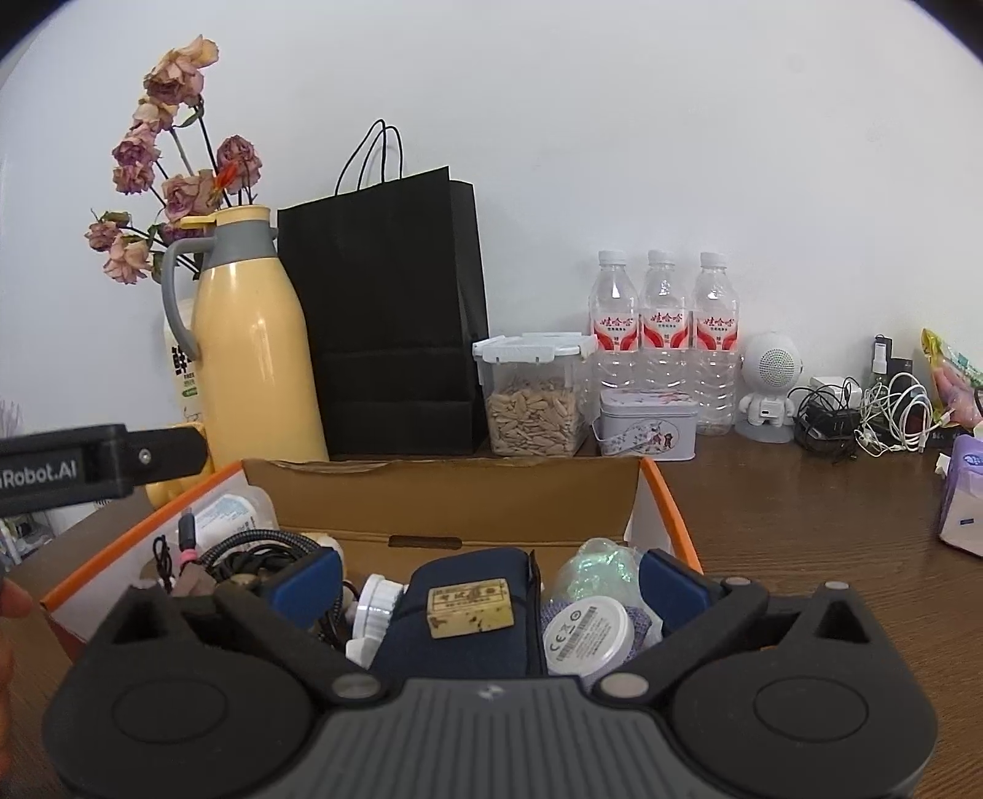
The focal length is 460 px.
(1) Could you work out the distance between the small yellowish eraser block at column 466, row 608 and the round white-lidded jar at column 588, row 639? Reply in plain English.
Solution: roughly 1.9 inches
(2) What's the camera depth reading for the small yellowish eraser block at column 466, row 608? Reply in plain English.
Solution: It's about 6.5 inches away.
(3) What distance is the round white-lidded jar at column 588, row 639 from the camera at? Reply in plain English.
Solution: It's about 6.4 inches away.
(4) The small yellowish eraser block at column 466, row 608, length end to end? Reply in plain English.
Solution: Somewhere around 1.3 inches.
